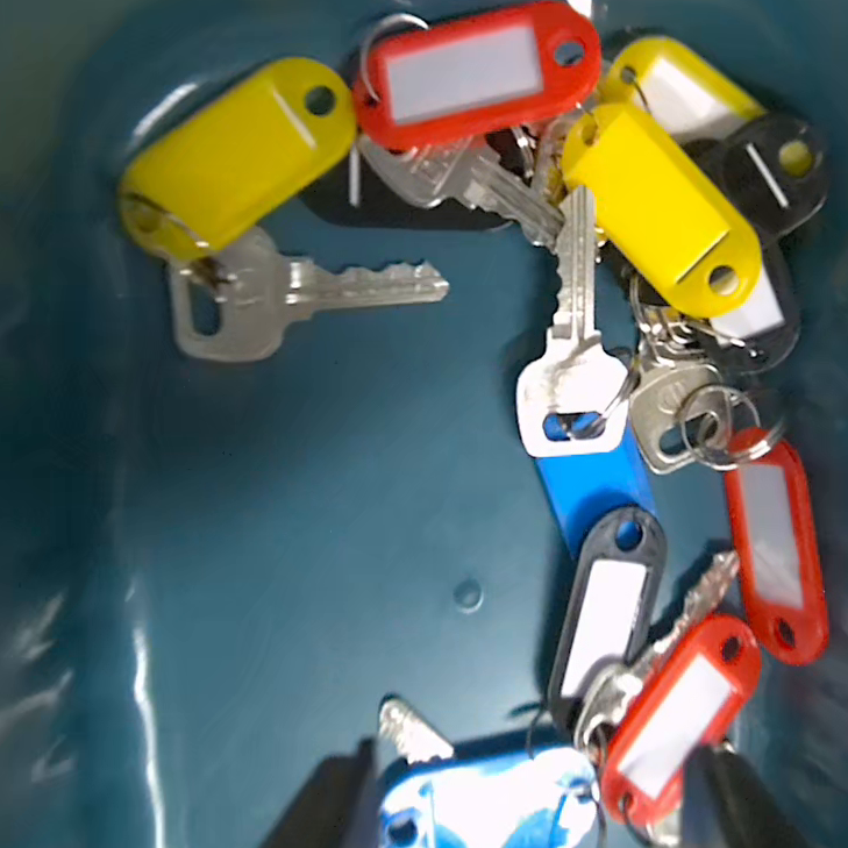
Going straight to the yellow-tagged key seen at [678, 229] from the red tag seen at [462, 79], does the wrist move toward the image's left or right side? Right.
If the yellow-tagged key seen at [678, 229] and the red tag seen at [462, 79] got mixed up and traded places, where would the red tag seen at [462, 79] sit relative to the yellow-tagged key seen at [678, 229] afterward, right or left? Right.
